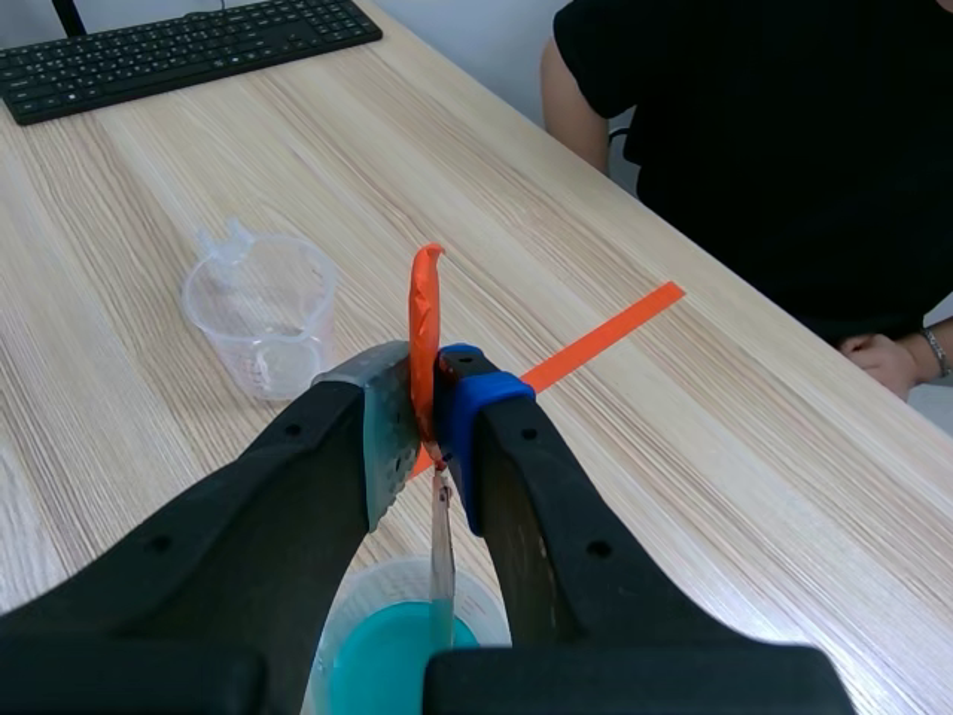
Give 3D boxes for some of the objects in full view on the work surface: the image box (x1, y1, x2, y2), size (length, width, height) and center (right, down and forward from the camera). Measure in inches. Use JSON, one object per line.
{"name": "clear plastic measuring cup", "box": [183, 219, 337, 399], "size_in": [4.2, 3.6, 3.5], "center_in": [-5.6, -1.1, 16.0]}

